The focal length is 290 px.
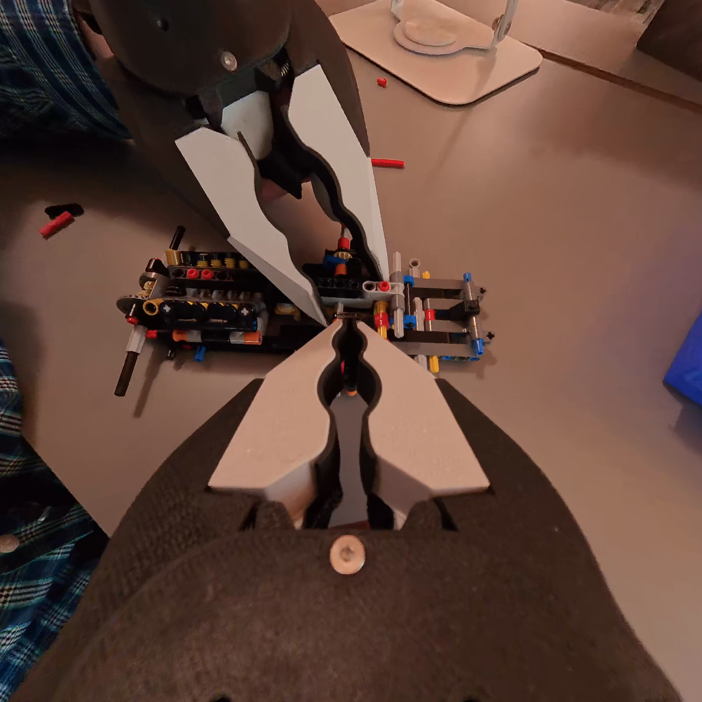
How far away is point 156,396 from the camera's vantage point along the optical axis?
16.6 cm

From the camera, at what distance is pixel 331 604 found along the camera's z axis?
0.144 ft

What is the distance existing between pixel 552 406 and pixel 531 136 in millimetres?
265

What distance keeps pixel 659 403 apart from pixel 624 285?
0.087 meters

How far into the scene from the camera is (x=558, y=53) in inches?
13.68

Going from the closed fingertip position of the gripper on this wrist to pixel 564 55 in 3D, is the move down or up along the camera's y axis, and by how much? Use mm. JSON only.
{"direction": "up", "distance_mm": 332}

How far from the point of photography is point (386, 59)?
12.71 inches

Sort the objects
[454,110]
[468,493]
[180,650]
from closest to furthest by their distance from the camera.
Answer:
[180,650] → [468,493] → [454,110]

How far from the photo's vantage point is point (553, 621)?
0.043 meters

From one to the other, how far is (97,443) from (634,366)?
313 mm

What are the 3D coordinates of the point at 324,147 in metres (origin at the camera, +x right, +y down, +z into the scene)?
(-0.012, -0.093, 0.135)

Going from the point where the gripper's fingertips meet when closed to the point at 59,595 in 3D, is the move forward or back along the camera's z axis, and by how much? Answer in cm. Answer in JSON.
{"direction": "forward", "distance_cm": 3.4}

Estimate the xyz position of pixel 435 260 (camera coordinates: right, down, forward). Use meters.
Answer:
(0.061, -0.065, 0.214)

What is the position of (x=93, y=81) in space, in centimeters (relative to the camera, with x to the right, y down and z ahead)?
(-15.3, -16.1, 17.6)

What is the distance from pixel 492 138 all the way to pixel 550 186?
7.5cm

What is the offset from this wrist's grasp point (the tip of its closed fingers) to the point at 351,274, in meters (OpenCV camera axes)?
(0.000, -0.031, 0.024)

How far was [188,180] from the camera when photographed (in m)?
0.125

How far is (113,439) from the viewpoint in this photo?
0.156 metres

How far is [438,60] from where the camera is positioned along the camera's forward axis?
326mm

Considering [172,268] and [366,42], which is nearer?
[172,268]

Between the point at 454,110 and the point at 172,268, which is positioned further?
the point at 454,110

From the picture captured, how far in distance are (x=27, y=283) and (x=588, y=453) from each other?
1.177ft

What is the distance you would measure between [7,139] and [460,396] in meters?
0.409

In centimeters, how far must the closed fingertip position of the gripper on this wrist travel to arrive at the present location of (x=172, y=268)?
10.9

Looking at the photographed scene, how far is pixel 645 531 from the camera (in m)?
0.146

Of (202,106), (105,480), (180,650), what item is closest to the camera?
(180,650)
